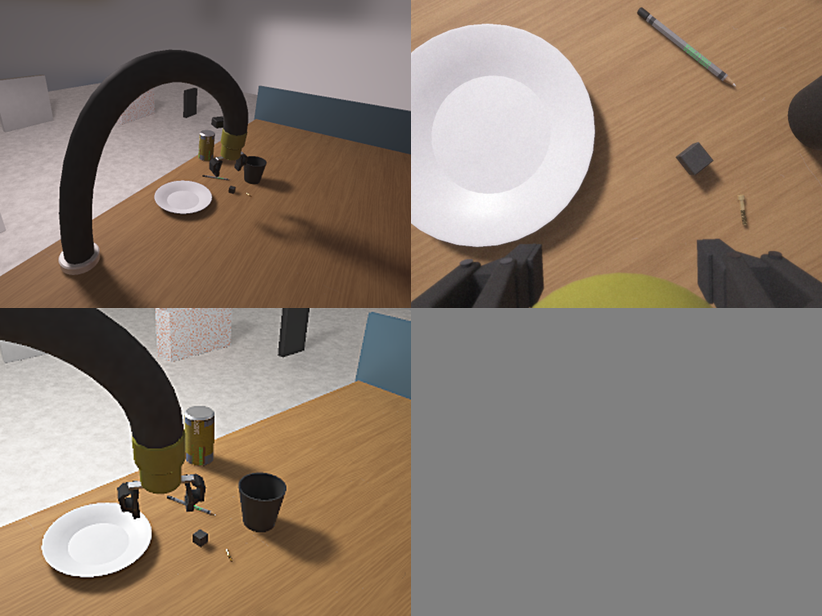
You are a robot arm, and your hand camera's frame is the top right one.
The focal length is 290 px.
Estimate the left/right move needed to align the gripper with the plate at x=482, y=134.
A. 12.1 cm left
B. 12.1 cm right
A. 12.1 cm left
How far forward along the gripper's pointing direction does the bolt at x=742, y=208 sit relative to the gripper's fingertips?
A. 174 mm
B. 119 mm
B. 119 mm
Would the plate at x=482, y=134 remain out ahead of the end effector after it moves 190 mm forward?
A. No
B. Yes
A. No
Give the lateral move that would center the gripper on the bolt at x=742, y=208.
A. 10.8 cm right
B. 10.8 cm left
A. 10.8 cm right
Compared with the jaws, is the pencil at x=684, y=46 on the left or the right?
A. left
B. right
B. right
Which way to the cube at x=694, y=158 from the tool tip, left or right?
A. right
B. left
A. right
